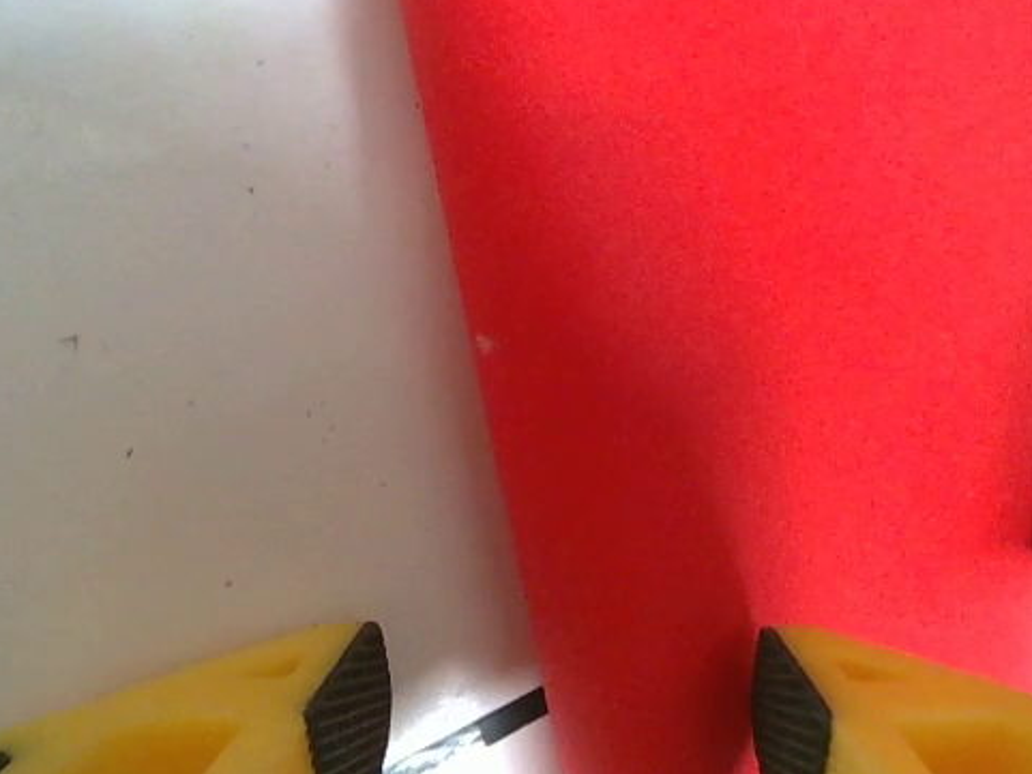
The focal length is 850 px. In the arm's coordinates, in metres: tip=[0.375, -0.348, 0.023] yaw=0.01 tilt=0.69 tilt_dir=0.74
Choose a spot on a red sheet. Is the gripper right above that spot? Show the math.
Red sheet: pixel (769, 93)
Spot straight below the gripper: (560, 656)
Error right in the image ~ 0.022 m
Error up in the image ~ 0.064 m
Image right, in the arm's axes = (cos(yaw), sin(yaw)) = (cos(0.01), sin(0.01)) = (1.000, 0.010)
Image up, in the arm's axes = (-sin(yaw), cos(yaw)) = (-0.010, 1.000)
Move = error right * image right + error up * image up = 0.022 * (1.000, 0.010) + 0.064 * (-0.010, 1.000) = (0.021, 0.064) m
New position = tip + move = (0.375, -0.348) + (0.021, 0.064) = (0.396, -0.284) m
Length of the move = sqrt(0.021**2 + 0.064**2) = 0.067 m
Lined up (within 0.02 m)? 0.067 >= 0.02, so no
